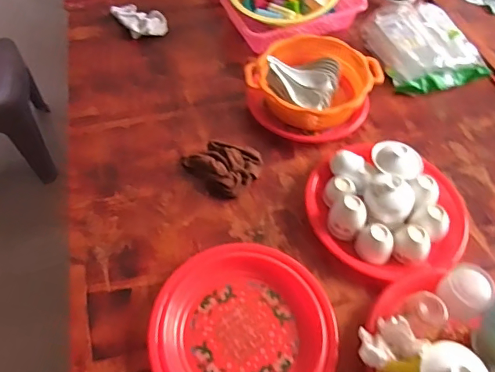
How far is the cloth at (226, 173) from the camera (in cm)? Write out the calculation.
Edges: (180, 163), (262, 163)
Actual size ~ 15.0 cm
Apparent size = 262 - 180 = 82 px
Focal length ~ 470 px
Distance from the camera = focal length * actual size / apparent size = 470 * 15.0 / 82 = 86.0 cm
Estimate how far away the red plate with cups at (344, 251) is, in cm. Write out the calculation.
Edges: (305, 213), (468, 213)
Actual size ~ 26.8 cm
Apparent size = 468 - 305 = 163 px
Distance from the camera = focal length * actual size / apparent size = 470 * 26.8 / 163 = 77.3 cm
